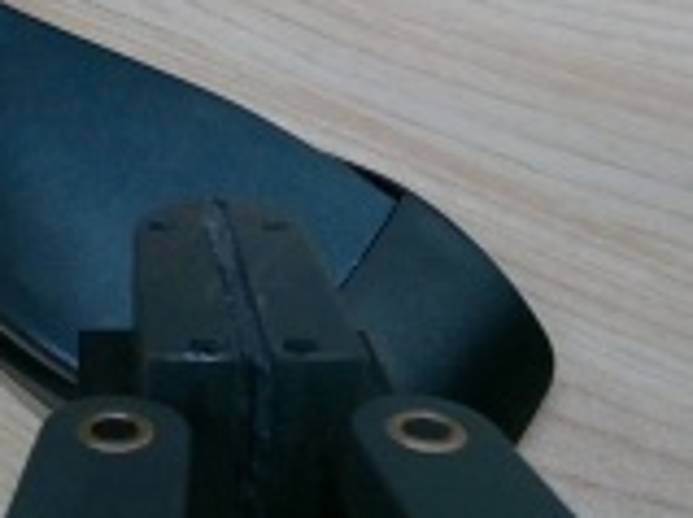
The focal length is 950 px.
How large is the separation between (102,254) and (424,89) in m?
0.06

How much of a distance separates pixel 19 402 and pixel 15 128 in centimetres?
4.1

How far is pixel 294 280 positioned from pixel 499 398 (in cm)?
4.2

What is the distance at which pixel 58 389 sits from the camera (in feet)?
0.39

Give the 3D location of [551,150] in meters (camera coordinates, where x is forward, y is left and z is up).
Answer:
(0.151, -0.029, 0.016)

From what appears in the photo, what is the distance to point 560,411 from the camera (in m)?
0.13

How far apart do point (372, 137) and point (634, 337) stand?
47 mm

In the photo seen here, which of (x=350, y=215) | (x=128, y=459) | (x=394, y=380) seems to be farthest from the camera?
(x=350, y=215)

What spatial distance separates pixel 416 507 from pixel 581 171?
93 mm

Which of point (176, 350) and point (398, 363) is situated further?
point (398, 363)

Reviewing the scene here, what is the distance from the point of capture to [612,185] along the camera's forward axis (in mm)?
147

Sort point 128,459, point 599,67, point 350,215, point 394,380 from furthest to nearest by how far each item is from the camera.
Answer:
point 599,67
point 350,215
point 394,380
point 128,459

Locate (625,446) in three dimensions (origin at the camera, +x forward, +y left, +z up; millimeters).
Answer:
(125, -32, -22)

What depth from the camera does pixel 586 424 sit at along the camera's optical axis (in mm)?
126

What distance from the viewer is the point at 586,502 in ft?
0.40

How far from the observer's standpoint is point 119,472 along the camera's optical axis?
0.210 feet

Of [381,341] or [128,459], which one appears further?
[381,341]

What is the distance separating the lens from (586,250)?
5.53 inches

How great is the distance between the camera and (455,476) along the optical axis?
6.9 centimetres

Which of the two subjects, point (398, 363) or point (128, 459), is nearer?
point (128, 459)

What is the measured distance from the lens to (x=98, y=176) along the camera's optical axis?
13.0cm

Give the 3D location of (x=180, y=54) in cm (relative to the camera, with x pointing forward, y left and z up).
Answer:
(16.4, 2.9, 3.6)
